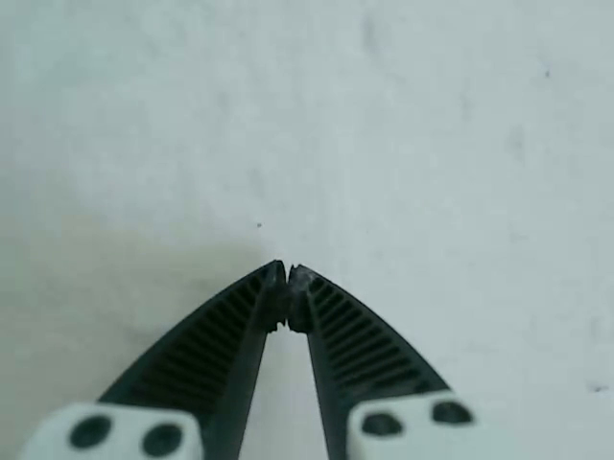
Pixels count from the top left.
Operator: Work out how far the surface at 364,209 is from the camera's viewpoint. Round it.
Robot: 6 in.
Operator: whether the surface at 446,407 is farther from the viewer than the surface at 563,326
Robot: Nope.
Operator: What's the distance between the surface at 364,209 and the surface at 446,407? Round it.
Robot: 3 in.
